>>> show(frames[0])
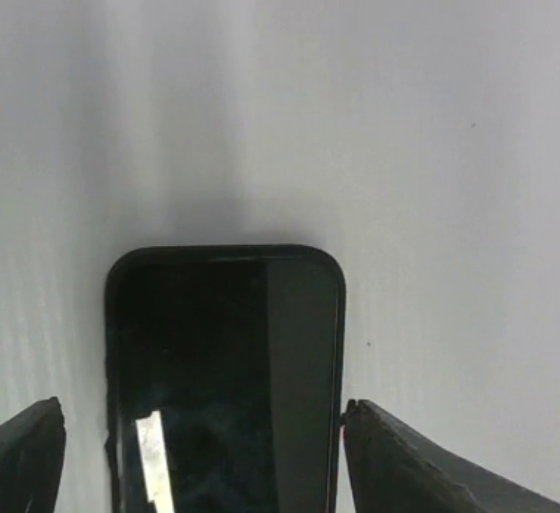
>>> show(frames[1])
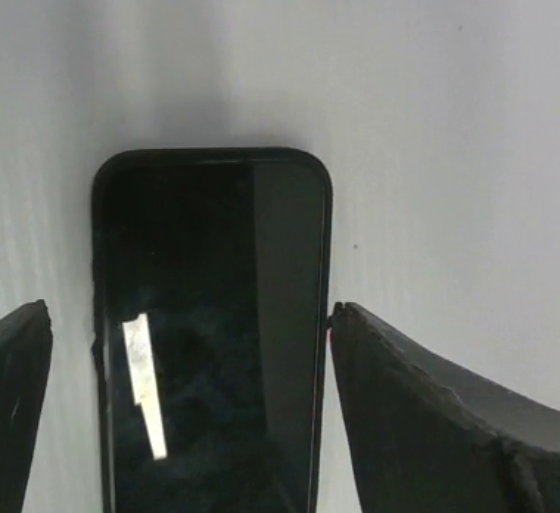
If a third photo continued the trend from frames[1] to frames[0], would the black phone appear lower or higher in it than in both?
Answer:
lower
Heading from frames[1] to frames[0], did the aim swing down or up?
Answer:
up
